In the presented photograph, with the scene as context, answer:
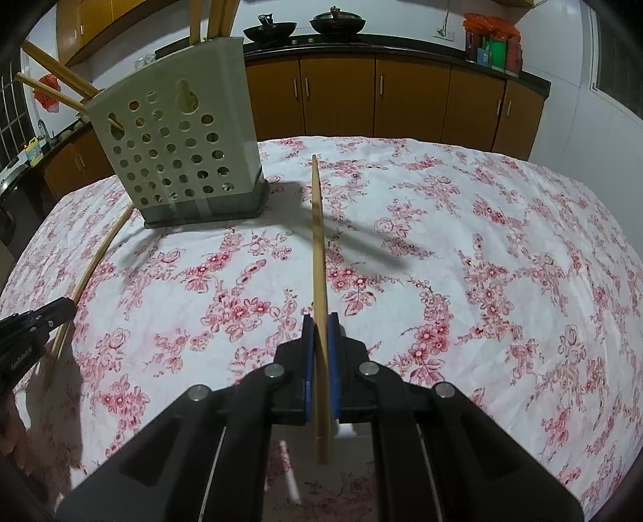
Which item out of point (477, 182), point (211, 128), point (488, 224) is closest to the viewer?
point (211, 128)

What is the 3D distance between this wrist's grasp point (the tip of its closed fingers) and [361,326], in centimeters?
2.2

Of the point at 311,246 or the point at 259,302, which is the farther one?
the point at 311,246

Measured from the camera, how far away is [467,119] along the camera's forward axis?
1.057 m

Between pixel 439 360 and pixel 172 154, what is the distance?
22.0 cm

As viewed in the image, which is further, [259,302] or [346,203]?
[346,203]

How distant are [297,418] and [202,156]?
0.560 feet

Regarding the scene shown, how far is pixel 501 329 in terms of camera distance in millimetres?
118

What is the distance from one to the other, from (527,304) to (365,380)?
0.463 feet

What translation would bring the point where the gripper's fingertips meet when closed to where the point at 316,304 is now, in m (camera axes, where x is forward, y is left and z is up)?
(0.005, 0.003, 0.013)

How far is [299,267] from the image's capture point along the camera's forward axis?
6.29 inches

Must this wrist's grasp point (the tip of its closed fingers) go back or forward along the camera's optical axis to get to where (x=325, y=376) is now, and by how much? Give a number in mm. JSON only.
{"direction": "back", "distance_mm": 24}

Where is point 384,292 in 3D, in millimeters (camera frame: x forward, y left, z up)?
(144, -38, -18)

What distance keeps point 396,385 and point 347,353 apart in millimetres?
26

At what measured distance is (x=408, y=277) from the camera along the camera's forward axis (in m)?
0.150

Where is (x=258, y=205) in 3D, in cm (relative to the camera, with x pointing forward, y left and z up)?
(19.8, 5.1, 4.7)

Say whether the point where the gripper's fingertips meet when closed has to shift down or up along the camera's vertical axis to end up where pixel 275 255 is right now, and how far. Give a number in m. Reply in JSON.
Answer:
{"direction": "up", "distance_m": 0.041}

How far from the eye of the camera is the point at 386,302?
5.48 inches

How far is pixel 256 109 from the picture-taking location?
111.8cm

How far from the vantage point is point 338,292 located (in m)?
0.145

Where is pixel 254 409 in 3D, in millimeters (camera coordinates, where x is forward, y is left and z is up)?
(60, 19, -42)

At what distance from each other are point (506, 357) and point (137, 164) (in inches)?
11.56

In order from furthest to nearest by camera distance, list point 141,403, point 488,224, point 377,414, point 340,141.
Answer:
point 340,141, point 488,224, point 141,403, point 377,414

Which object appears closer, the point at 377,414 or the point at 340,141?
the point at 377,414

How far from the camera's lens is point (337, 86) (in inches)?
40.10

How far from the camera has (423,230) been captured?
17.9 centimetres

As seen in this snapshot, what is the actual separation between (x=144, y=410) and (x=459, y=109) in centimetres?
159.1
